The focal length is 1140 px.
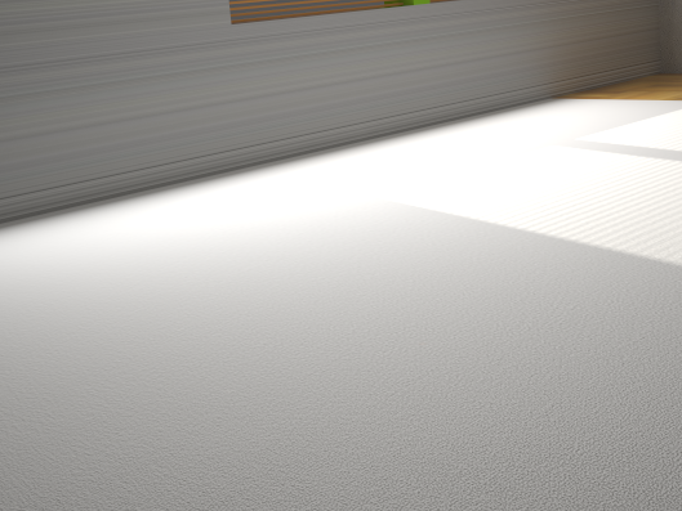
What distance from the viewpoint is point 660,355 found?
236 centimetres

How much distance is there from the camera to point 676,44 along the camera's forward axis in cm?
780

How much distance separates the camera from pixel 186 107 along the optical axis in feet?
16.5

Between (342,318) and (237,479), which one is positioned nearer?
(237,479)

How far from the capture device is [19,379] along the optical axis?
8.57 ft

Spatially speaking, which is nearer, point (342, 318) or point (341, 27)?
point (342, 318)

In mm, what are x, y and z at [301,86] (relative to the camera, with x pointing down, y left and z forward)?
(-821, 194, 5510)

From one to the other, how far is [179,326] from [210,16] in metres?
2.52

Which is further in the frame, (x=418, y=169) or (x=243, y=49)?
(x=243, y=49)

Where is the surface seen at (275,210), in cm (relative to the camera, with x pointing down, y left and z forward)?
(-17, 24, 426)

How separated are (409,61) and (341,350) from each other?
3.69 metres

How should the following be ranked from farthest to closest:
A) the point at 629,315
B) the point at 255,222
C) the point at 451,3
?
the point at 451,3 > the point at 255,222 > the point at 629,315

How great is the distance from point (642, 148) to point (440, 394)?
2944mm

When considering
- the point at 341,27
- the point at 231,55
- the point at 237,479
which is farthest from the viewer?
the point at 341,27

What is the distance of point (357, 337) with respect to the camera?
267 cm

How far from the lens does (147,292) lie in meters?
3.25

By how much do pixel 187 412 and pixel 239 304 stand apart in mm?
760

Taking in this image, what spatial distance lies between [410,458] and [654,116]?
427 cm

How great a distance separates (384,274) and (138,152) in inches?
79.2

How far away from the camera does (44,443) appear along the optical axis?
2.22 meters

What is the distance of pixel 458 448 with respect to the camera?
201cm

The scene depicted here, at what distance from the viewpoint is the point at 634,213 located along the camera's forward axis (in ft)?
12.1

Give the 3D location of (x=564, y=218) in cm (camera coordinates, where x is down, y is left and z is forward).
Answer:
(-12, -73, 370)
